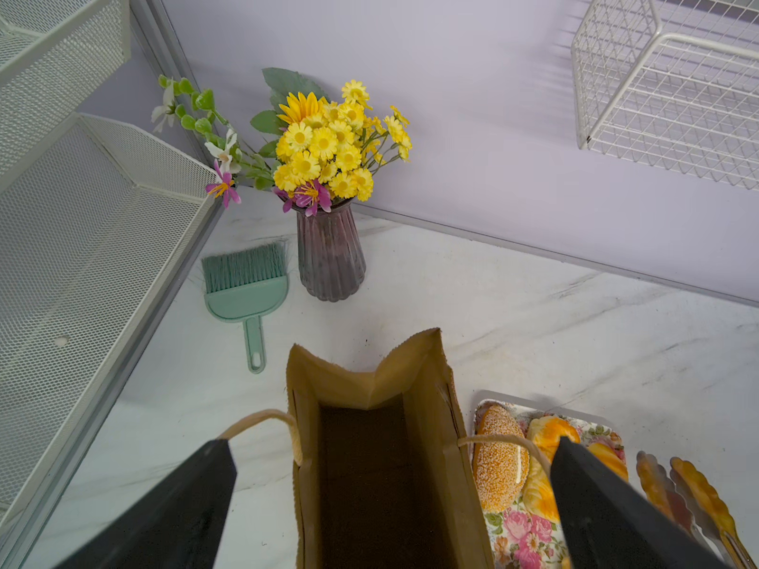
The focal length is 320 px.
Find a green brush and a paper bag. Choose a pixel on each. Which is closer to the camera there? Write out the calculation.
Green brush: pixel (246, 279), depth ≈ 50.6 cm
Paper bag: pixel (388, 508), depth ≈ 38.2 cm
Depths: 38.2 < 50.6
Closer to the camera: paper bag
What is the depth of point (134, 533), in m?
0.062
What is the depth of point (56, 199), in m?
0.329
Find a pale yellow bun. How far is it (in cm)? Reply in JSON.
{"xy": [499, 459], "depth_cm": 39.7}
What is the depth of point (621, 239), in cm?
55.6
